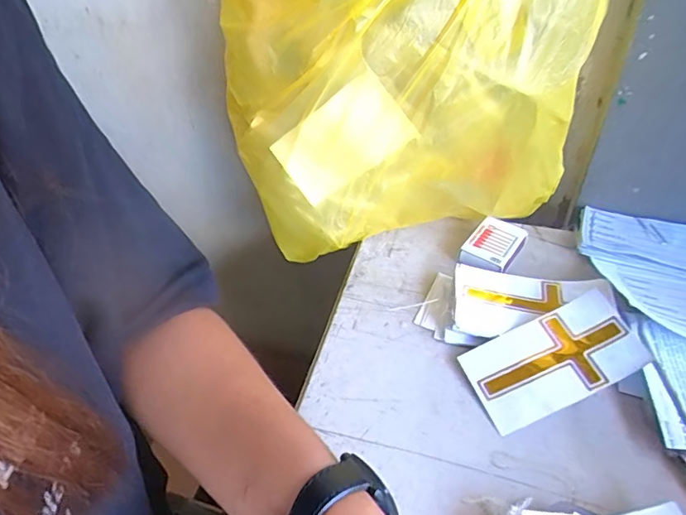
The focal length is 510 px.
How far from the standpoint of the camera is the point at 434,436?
30.6 cm

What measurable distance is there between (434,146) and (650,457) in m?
0.240

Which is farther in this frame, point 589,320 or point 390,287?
point 390,287

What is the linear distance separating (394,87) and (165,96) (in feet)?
1.189

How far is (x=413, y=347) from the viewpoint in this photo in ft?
1.172

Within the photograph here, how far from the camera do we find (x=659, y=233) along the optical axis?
18.05 inches

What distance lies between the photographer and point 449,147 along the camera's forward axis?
0.381 meters

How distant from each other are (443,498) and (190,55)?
0.513m

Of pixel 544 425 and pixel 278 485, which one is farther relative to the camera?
pixel 544 425

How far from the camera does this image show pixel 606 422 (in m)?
0.315

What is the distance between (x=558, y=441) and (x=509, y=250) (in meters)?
0.156

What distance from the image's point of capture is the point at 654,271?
40.9cm

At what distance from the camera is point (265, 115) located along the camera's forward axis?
0.398 metres

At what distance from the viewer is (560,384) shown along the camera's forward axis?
315mm

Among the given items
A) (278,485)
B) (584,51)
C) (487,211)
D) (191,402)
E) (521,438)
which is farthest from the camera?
(487,211)

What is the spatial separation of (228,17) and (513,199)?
0.869 feet

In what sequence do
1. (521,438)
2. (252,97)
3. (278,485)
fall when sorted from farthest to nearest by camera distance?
(252,97)
(521,438)
(278,485)

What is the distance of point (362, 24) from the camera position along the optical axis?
1.085ft

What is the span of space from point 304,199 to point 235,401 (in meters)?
0.193

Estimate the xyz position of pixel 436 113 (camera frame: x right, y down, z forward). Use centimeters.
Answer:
(6.6, -10.1, 36.0)

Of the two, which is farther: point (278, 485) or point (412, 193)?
point (412, 193)

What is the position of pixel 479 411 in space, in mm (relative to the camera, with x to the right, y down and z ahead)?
(85, 96, 318)

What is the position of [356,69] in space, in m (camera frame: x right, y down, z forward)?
(0.009, -0.127, 0.347)
